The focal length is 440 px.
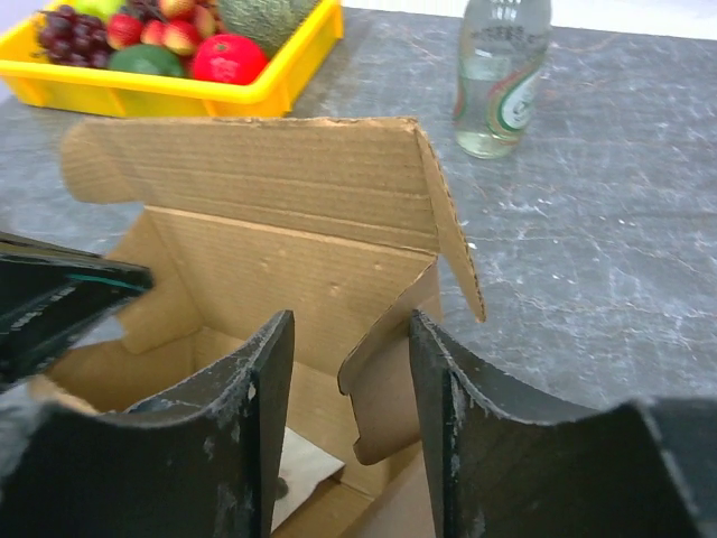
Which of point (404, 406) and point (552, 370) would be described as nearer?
point (404, 406)

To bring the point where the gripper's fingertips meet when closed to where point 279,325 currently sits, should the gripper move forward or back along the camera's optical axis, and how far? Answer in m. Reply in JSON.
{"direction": "back", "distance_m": 0.019}

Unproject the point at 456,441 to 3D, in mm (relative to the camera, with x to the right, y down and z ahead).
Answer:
(19, 33, 85)

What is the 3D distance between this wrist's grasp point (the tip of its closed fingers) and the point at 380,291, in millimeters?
26

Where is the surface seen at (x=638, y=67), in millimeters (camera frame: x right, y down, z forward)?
(288, -207, 444)

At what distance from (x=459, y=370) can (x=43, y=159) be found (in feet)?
1.74

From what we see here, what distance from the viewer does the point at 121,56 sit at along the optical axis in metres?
0.45

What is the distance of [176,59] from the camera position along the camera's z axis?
0.46 metres

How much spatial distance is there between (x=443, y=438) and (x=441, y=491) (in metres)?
0.01

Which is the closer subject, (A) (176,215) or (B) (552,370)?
(A) (176,215)

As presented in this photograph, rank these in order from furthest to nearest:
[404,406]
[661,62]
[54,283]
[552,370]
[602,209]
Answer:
[661,62], [602,209], [552,370], [54,283], [404,406]

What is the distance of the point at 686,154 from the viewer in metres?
0.37

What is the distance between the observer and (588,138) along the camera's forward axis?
15.36 inches

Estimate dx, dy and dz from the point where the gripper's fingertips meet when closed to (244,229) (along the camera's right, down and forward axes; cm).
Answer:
(-4.7, -3.6, 4.2)

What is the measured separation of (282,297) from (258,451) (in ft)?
0.39

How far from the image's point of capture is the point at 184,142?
0.17 metres

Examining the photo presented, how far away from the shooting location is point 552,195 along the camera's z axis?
35.6 centimetres

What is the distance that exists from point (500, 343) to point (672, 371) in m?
0.10

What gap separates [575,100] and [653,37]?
0.15 metres

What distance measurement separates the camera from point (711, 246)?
31.2cm

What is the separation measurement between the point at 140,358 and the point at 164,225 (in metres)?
0.08

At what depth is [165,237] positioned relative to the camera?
0.23 meters

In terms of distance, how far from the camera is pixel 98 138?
19.8cm

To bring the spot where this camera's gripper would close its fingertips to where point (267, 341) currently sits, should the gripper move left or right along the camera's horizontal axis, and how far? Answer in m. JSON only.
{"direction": "left", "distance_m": 0.021}

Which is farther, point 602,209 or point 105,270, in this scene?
point 602,209

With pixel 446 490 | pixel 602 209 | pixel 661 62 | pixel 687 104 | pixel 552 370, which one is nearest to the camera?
pixel 446 490

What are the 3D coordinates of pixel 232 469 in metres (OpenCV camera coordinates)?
(-0.021, 0.034, 0.075)
